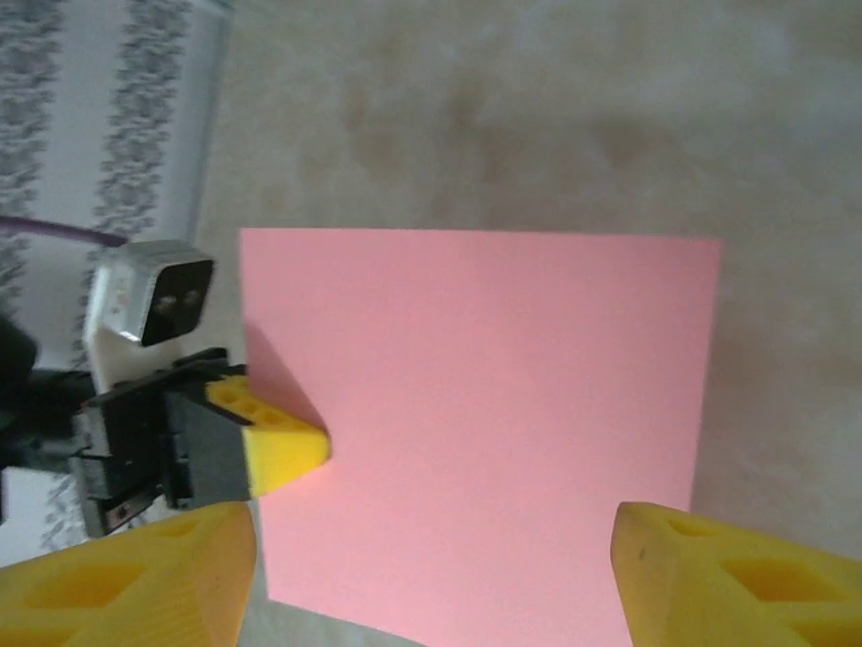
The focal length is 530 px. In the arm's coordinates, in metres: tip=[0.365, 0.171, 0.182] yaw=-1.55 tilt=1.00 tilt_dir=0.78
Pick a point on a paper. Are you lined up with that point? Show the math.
Paper: at (504, 383)
Where the gripper would land if lowered vertically: (748, 478)
Error right in the image ≈ -0.055 m
Error up in the image ≈ 0.036 m
Image right, in the arm's axes = (cos(yaw), sin(yaw)) = (cos(-1.55), sin(-1.55)) = (0.021, -1.000)
Image up, in the arm's axes = (-sin(yaw), cos(yaw)) = (1.000, 0.021)
Move = error right × image right + error up × image up = -0.055 × (0.021, -1.000) + 0.036 × (1.000, 0.021) = (0.035, 0.056) m
New position = tip + move = (0.365, 0.171) + (0.035, 0.056) = (0.400, 0.227) m
Distance to move = √(0.035² + 0.056²) = 0.066 m
Lined up (within 0.02 m)? 0.066 ≥ 0.02, so no
